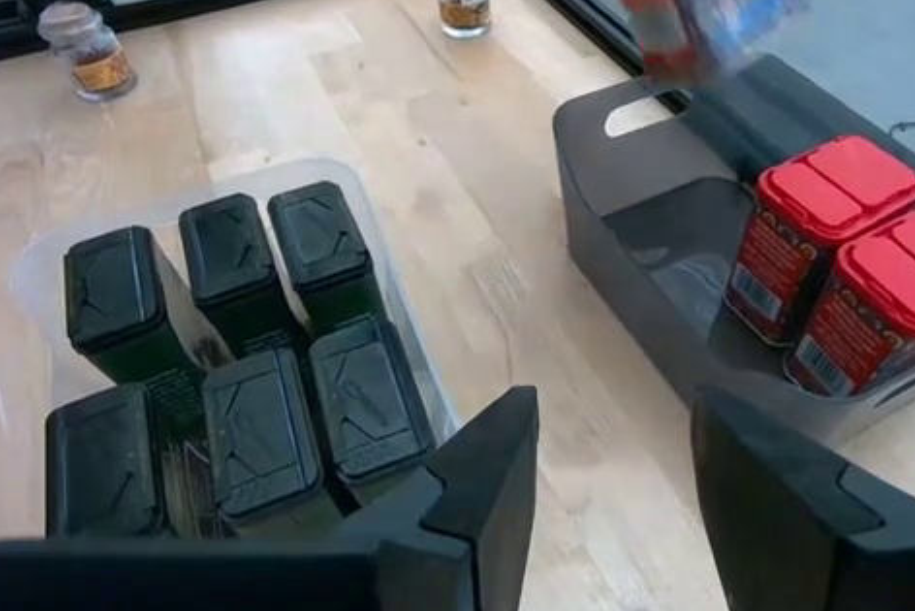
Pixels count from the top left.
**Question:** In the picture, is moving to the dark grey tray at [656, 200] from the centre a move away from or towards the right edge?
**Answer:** Towards.

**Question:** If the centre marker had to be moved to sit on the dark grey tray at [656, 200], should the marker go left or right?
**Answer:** Right.

